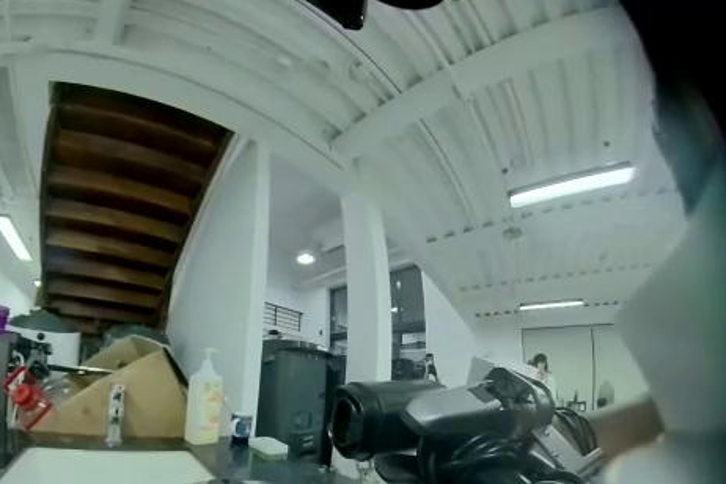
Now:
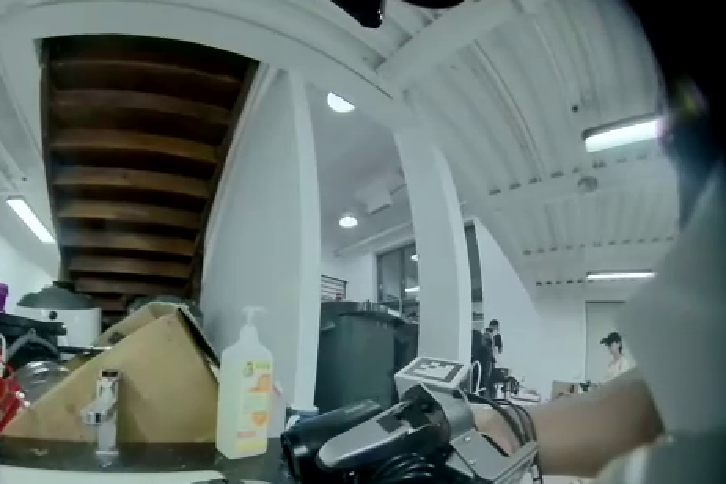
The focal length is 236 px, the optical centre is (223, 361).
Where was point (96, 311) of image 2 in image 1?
[77, 335]
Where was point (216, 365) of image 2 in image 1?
[186, 386]
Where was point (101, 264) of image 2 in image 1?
[79, 290]
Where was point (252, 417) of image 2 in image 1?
[208, 418]
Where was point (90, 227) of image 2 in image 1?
[73, 256]
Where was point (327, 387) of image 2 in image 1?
[266, 404]
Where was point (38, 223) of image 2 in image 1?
[18, 242]
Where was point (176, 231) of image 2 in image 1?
[150, 268]
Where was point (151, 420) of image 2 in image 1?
[141, 420]
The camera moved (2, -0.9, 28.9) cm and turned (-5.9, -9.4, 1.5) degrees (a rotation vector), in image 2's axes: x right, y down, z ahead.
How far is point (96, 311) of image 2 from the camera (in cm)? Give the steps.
Same point in image 1: (77, 335)
Lens distortion: too large to triangulate
Depth ≈ 142.4 cm
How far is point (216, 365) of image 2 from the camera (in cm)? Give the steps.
Same point in image 1: (186, 386)
Lens distortion: small
With the camera's turn undone = (186, 386) rotated by (5.9, 9.4, -1.5) degrees = (225, 362)
Parallax in x = 225 - 216 = 9 px, too small to triangulate
Depth ≈ 51.5 cm
